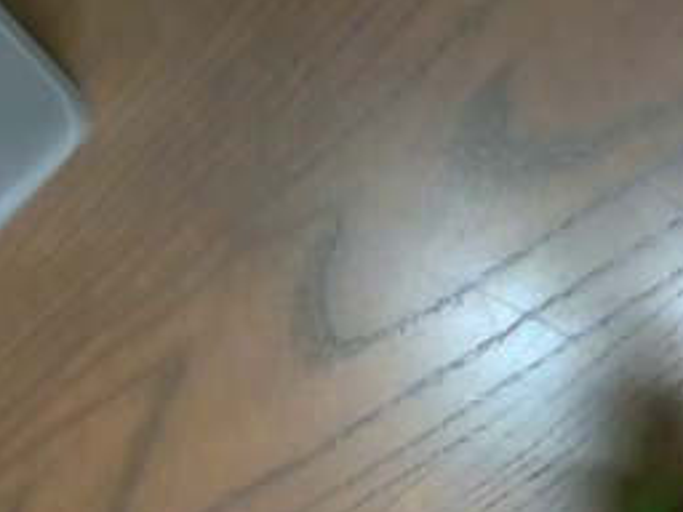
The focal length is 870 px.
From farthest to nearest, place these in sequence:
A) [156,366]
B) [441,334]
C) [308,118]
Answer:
[156,366] > [441,334] > [308,118]

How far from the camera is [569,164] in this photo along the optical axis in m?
0.274

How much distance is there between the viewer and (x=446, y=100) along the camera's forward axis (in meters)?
0.271

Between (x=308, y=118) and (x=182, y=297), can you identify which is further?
(x=182, y=297)

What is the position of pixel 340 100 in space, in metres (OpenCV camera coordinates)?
(0.000, -0.050, 0.276)

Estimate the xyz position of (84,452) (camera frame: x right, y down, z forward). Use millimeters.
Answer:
(-104, 79, 354)

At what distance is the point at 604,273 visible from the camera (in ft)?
0.943

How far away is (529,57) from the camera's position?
261 millimetres

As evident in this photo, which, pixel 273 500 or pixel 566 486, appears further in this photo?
pixel 273 500

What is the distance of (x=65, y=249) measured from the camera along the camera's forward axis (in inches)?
12.40

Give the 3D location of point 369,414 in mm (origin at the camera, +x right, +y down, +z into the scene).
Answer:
(10, 58, 325)

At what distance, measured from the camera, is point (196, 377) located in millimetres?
330

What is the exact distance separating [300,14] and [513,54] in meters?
0.067

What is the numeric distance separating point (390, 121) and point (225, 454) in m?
0.151

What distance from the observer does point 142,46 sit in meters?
0.278

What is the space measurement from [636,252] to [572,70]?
0.211 feet

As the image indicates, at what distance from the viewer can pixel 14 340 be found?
0.336 m

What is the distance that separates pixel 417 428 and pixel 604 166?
0.388ft

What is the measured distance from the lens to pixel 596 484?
32.2 centimetres

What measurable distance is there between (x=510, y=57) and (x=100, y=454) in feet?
0.735

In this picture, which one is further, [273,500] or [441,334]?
[273,500]

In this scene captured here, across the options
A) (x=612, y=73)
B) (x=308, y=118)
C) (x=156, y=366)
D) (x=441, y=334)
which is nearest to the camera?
(x=612, y=73)

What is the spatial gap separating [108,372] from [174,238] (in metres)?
0.066
